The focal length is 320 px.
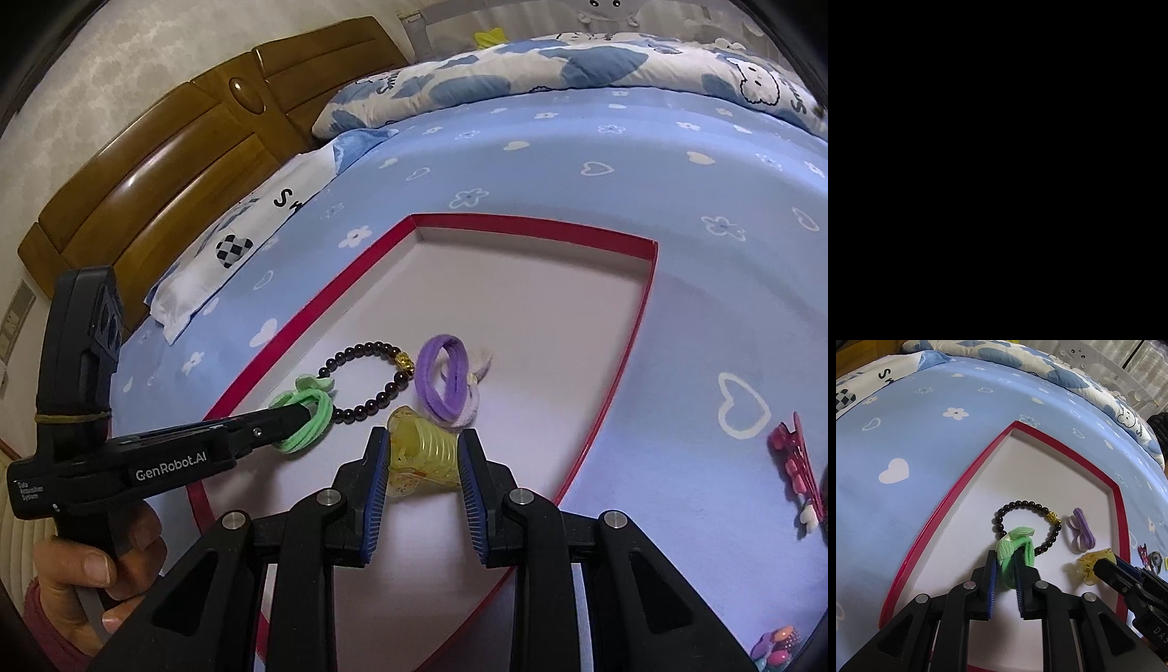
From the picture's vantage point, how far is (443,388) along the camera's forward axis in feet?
0.56

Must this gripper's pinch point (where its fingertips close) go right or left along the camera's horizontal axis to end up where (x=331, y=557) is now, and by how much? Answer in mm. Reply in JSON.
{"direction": "left", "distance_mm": 22}

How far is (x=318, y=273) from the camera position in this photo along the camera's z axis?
0.33 metres

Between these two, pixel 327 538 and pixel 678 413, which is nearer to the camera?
pixel 327 538

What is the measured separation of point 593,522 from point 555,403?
7.9 centimetres

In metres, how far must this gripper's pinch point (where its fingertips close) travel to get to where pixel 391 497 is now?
0.04

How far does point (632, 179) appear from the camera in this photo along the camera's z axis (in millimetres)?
219

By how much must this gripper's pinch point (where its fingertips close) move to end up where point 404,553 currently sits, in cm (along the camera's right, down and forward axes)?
(-0.8, 5.1, -1.0)

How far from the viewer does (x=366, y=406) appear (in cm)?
17.8

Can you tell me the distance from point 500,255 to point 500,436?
0.14 metres

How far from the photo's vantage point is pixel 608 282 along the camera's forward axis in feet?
0.55

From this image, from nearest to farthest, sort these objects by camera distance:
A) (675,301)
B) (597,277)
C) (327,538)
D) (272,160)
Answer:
(327,538) < (675,301) < (597,277) < (272,160)

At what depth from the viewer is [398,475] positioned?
0.12 metres

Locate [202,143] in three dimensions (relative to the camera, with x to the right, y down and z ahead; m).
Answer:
(-0.673, -0.648, 0.644)

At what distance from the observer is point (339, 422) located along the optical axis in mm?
183

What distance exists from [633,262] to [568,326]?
6.4cm

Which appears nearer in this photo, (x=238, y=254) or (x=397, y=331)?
(x=397, y=331)

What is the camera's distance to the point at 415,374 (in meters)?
0.15

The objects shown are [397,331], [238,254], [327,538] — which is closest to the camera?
[327,538]

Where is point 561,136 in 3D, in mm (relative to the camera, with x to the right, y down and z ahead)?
(190, -293, 326)

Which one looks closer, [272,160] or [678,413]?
[678,413]

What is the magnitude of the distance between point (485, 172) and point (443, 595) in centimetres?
39.1

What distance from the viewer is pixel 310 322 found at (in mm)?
241

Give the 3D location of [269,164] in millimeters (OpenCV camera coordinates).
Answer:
(-499, -621, 829)

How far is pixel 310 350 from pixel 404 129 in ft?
2.29

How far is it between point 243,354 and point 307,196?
441 millimetres

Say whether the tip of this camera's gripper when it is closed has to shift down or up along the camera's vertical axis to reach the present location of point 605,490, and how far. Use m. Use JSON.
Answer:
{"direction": "down", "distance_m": 0.020}
